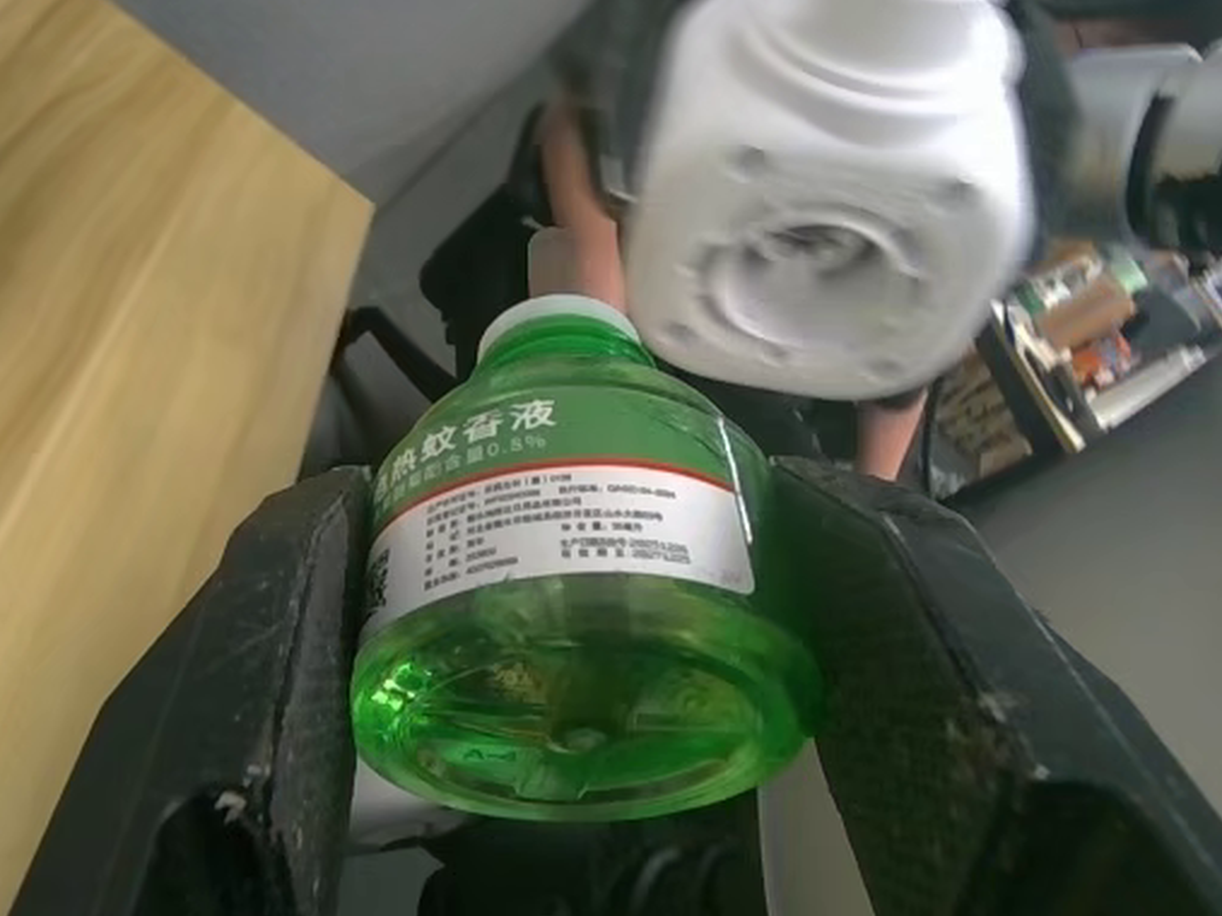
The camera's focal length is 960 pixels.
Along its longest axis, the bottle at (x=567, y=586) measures 0.051 m.
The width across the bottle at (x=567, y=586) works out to 0.035 m.
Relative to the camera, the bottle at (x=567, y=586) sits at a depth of 0.073 m.
